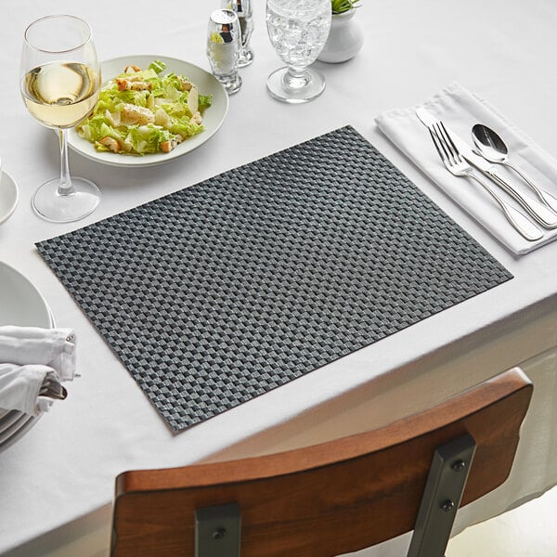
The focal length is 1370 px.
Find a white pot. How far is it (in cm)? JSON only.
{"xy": [343, 38], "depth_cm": 157.2}
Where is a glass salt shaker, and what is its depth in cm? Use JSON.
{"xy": [225, 48], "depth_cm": 151.0}
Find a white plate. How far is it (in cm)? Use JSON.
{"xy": [185, 146], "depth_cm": 144.8}
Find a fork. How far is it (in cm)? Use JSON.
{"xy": [468, 172], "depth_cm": 144.5}
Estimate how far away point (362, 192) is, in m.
1.43
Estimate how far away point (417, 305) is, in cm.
131.3
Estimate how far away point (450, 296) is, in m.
1.32
